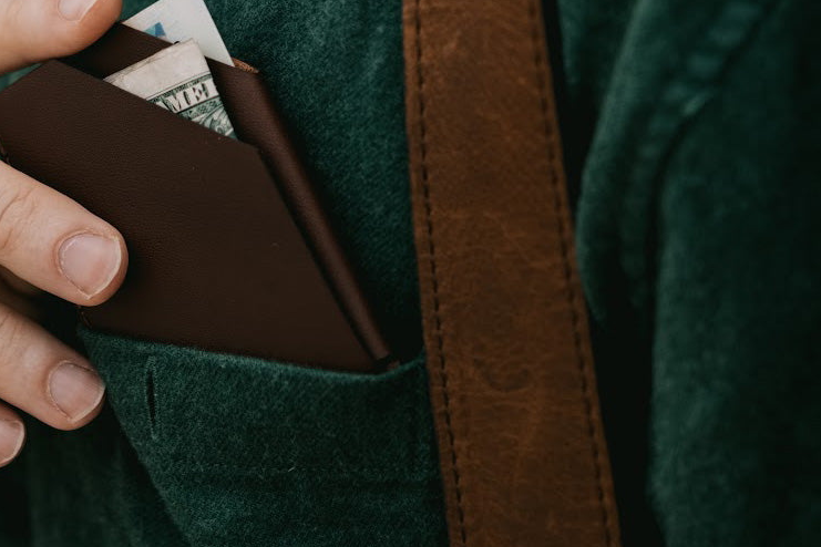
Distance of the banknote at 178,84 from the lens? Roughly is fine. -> 399 mm
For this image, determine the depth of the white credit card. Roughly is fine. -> 406 mm
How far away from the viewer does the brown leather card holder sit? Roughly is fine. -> 398 mm
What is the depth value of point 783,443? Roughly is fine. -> 343 mm
